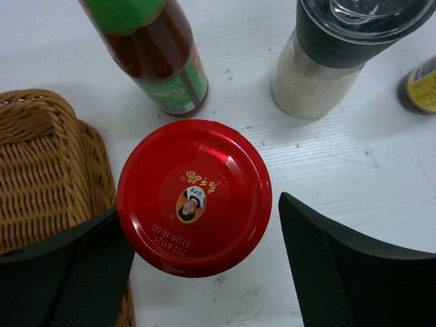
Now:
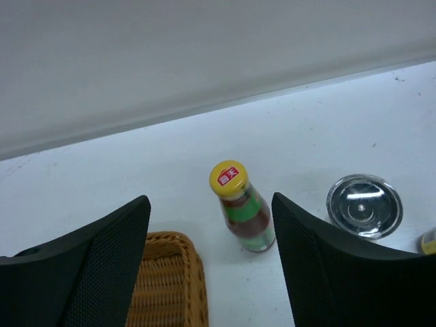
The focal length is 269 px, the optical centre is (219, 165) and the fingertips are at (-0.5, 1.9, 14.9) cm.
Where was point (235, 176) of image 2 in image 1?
out of view
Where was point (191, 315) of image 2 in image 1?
[76, 212]
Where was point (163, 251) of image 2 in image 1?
[33, 125]
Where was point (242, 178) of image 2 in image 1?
out of view
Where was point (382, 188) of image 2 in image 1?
out of view
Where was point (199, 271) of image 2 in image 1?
[93, 149]
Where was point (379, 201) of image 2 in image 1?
out of view
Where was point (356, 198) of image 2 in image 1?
out of view
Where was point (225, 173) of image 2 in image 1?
out of view
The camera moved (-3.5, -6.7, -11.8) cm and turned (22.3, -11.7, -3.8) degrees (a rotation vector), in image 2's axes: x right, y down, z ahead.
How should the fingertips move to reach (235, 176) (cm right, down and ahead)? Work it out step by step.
Same point in image 1: out of view, so can't triangulate
Estimated depth ≈ 22.4 cm
Right of the camera = (x - centre x) · depth / focal length = (235 - 219) · 22.4 / 269 = 1.3 cm
Down from the camera = (y - centre y) · depth / focal length = (176 - 165) · 22.4 / 269 = 0.9 cm
Offset = (right, down, depth) - fingertips = (1.3, 0.9, 22.4) - (-0.5, 1.9, 14.9) = (1.8, -1.0, 7.5) cm
Is that point where the fingertips would close? no
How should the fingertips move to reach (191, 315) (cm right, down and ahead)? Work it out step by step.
Same point in image 1: (76, 212)
Lens distortion: small
With the camera's turn undone = (76, 212) rotated by (-22.3, 11.7, 3.8) degrees = (119, 315)
Parallax in x = 119 - 191 = -72 px
Pixels from centre = 119 - 219 = -100 px
Depth = (focal length · move right - pixels from centre · move ahead) / parallax = (269 · (-3.5) - (-100) · (-11.8)) / (-72) = (-941.5 - 1180) / (-72) = -2121.5 / (-72) = 29.5 cm
Right of the camera = (x - centre x) · depth / focal length = (191 - 219) · 29.5 / 269 = -3.1 cm
Down from the camera = (y - centre y) · depth / focal length = (315 - 165) · 29.5 / 269 = 16.4 cm
Offset = (right, down, depth) - fingertips = (-3.1, 16.4, 29.5) - (-0.5, 1.9, 14.9) = (-2.6, 14.5, 14.6) cm
Is that point where the fingertips would close? no
